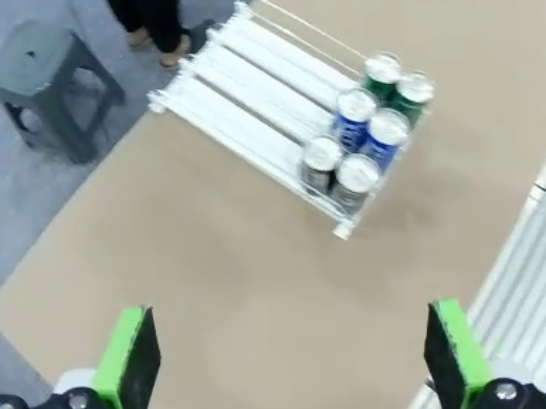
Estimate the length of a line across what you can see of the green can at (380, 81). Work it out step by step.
Real size ~ 6.4 cm
Edges: (378, 98), (386, 53)
Size in pixels = sqrt((386 - 378)**2 + (98 - 53)**2) = 46 px
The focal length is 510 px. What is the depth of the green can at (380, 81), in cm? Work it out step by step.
Depth = focal length * real size / size in pixels = 510 * 6.4 / 46 = 71.0 cm
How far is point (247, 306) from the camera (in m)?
0.701
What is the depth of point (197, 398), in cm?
64.8
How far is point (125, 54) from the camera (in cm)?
193.5
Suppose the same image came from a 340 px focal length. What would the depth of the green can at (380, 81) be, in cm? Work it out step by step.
Depth = focal length * real size / size in pixels = 340 * 6.4 / 46 = 47.3 cm
